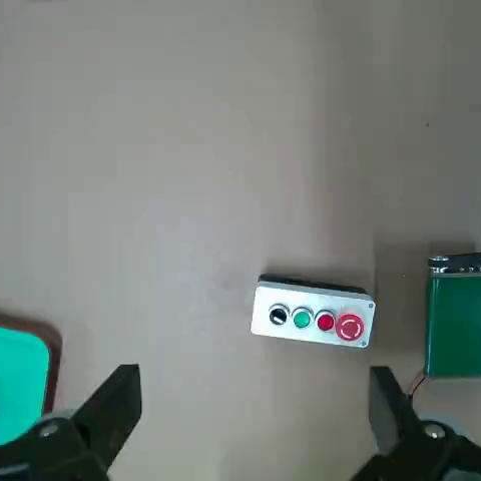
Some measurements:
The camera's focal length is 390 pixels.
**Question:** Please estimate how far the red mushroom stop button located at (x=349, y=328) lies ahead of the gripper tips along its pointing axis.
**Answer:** approximately 14.5 in

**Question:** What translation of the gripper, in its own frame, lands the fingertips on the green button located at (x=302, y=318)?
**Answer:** 1.4 in to the right, 3.9 in down, 14.8 in forward

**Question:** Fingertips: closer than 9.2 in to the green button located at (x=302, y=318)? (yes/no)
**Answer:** no

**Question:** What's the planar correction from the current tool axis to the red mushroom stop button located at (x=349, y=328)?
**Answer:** 3.9 in to the right, 4.3 in down

